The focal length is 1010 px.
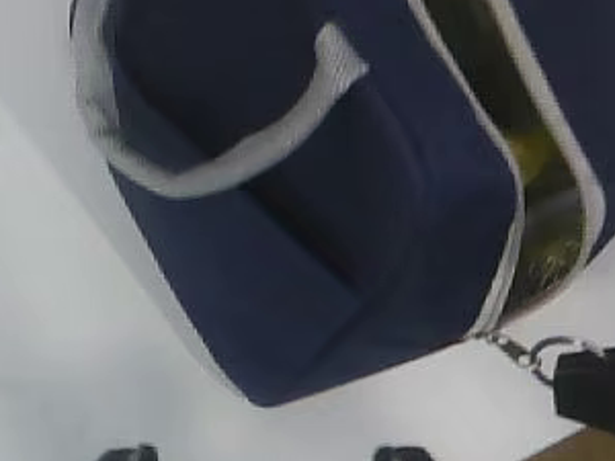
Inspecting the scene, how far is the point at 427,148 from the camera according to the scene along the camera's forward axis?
0.999ft

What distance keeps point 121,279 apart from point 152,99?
0.344 ft

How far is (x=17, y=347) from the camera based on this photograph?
45.5 cm

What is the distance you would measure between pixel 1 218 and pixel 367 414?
20.3 cm

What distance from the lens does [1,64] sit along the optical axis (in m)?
0.50

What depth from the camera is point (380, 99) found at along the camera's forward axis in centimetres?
30.8

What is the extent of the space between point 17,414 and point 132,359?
0.06 m

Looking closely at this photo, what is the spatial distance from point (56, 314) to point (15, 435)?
59 millimetres

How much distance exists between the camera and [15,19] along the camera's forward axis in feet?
1.67

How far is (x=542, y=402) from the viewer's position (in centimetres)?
53.9

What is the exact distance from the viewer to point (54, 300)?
18.41 inches

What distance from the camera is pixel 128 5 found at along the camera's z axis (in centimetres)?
40.1

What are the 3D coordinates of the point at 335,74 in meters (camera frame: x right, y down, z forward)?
(0.008, -0.048, 0.310)

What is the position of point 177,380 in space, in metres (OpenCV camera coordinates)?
(-0.062, 0.071, 0.475)

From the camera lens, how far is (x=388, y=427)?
0.50m

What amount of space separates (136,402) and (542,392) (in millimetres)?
218

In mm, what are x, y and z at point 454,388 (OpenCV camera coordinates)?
(75, 82, 524)

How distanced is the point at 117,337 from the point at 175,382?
3.5 cm
